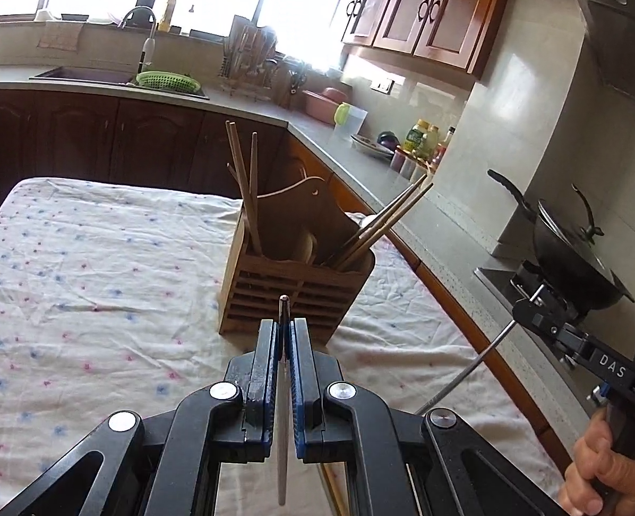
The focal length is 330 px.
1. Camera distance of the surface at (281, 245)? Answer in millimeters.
363 millimeters
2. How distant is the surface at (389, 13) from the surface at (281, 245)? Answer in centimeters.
136.7 centimeters
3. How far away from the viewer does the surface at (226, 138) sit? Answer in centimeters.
124.7 centimeters
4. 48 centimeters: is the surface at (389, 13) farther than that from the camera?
yes
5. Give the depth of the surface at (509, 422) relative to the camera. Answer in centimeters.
39.4 centimeters
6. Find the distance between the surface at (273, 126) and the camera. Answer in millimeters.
1283 millimeters
